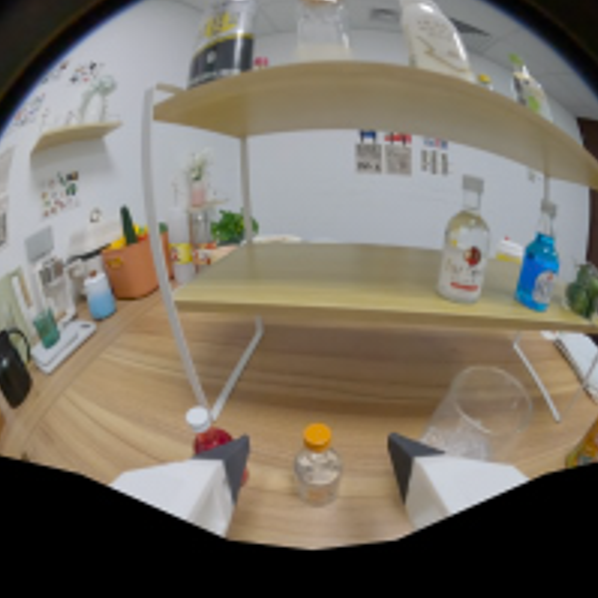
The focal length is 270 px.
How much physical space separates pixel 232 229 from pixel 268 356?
1110 mm

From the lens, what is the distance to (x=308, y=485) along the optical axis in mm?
157

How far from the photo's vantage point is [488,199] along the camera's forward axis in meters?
1.554

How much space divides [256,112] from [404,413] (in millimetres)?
359

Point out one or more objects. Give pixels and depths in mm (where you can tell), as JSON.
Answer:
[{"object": "blue bottle", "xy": [539, 265]}, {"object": "orange plant pot", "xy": [130, 265], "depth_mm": 573}, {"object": "orange cap", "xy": [317, 434], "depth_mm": 153}, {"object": "empty clear glass cup", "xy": [479, 410]}, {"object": "clear labelled bottle", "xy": [464, 247]}, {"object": "dark kettle", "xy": [7, 368]}]

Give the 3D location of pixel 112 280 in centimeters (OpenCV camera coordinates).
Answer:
(-53.0, -6.0, 60.6)

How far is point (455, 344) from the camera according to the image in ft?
1.271

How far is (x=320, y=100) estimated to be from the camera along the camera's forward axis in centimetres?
16.9

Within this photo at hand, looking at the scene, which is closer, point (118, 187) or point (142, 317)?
point (142, 317)

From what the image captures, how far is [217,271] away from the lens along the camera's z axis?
267 mm

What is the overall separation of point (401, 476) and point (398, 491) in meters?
0.137

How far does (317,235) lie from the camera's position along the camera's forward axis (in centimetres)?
198.4

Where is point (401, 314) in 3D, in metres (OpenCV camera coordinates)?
(0.070, 0.010, 0.172)

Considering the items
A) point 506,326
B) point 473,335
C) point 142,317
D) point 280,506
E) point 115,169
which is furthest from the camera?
point 115,169

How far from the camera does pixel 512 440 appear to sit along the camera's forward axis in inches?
3.66

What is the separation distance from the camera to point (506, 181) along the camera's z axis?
4.725 ft

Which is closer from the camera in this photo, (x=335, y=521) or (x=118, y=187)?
(x=335, y=521)

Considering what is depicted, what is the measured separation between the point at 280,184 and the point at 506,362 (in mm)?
1894
